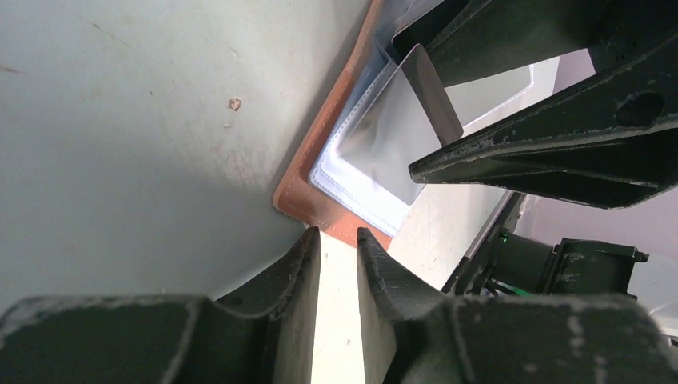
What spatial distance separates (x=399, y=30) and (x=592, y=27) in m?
0.07

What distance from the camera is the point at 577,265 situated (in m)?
0.36

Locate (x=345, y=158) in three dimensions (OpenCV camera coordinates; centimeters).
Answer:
(0.2, -1.5, 14.7)

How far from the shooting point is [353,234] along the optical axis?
0.18 meters

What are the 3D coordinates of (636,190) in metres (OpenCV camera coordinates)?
(0.104, -0.001, 0.120)

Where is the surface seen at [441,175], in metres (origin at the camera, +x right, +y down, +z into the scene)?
(0.040, -0.007, 0.135)

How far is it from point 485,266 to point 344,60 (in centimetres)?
34.8

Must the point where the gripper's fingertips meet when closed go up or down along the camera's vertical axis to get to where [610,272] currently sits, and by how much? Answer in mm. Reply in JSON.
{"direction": "down", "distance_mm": 61}

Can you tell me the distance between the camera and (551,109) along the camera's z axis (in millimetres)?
97

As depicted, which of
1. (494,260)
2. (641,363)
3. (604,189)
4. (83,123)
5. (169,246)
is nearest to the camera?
(641,363)

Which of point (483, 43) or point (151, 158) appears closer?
point (151, 158)

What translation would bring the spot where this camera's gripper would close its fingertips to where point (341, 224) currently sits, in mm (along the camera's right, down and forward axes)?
(2, -3, 16)

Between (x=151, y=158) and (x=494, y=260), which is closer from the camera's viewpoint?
(x=151, y=158)

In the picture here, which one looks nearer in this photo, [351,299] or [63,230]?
[63,230]

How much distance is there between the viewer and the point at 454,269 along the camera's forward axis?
35.8 centimetres

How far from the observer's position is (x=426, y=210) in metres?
0.25

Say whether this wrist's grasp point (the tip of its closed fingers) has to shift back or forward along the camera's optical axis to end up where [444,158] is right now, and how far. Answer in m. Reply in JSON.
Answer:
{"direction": "back", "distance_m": 0.022}

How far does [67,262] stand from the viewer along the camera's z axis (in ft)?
0.27

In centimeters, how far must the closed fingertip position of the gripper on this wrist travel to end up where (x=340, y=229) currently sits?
1.7

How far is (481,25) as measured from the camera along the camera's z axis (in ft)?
0.42

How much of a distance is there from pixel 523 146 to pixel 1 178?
0.427 feet

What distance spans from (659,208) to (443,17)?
2.183ft

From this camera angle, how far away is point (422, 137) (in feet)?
0.57

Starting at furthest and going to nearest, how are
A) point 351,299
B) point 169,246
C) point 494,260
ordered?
1. point 494,260
2. point 351,299
3. point 169,246

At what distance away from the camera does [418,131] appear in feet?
0.56

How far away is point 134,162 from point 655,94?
0.13m

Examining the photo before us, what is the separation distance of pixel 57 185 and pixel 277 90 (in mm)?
67
